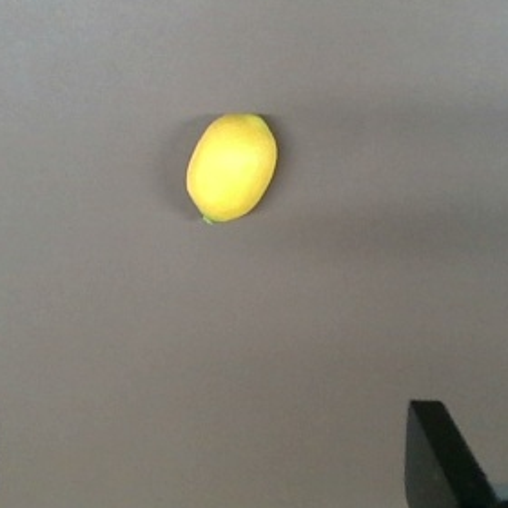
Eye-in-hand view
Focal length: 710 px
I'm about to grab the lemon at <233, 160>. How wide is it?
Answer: 6.1 cm.
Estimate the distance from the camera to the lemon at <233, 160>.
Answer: 51.5 cm.
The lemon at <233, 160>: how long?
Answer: 8.8 cm.
